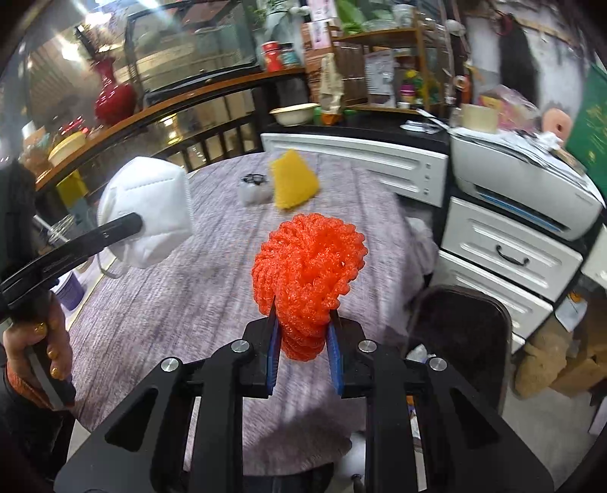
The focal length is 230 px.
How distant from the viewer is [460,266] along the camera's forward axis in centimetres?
57.9

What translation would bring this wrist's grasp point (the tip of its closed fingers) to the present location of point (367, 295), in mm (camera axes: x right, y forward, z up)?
(61, 93, -14)

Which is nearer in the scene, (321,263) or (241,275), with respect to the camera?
(321,263)

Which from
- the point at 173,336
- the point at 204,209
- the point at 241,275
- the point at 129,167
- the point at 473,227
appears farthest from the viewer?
the point at 473,227

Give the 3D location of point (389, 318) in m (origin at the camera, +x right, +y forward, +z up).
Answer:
(0.079, 0.200, -0.068)

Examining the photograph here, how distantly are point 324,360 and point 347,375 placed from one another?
123 millimetres

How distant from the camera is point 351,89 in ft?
2.535

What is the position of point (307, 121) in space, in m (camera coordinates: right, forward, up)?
(0.011, 0.800, 0.473)

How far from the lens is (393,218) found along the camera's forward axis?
31.1 cm

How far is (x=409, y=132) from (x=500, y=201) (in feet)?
1.010

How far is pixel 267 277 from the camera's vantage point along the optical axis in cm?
12.9

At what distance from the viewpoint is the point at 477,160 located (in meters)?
0.380

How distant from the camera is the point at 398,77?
2.012ft

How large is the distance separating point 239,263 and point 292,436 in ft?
0.708

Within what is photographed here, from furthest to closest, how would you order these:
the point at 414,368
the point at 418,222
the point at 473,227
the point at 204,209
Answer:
the point at 418,222, the point at 473,227, the point at 204,209, the point at 414,368

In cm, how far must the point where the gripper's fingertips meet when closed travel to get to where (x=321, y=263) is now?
3.8

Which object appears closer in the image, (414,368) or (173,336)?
(414,368)

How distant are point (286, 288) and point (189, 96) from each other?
0.933 metres

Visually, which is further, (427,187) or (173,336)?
(427,187)

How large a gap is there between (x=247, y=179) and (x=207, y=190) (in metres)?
0.208

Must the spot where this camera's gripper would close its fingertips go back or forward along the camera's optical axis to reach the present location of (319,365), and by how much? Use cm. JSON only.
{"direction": "forward", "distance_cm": 4.7}

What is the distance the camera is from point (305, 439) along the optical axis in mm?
131

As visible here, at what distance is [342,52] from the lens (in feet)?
2.134

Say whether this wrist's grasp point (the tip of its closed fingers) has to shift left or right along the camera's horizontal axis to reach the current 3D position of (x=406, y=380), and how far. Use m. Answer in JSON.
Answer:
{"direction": "right", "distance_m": 0.033}

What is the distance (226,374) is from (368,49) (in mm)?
1028

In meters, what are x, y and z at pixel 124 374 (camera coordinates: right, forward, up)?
(-0.208, 0.176, -0.149)

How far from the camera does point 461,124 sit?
16.56 inches
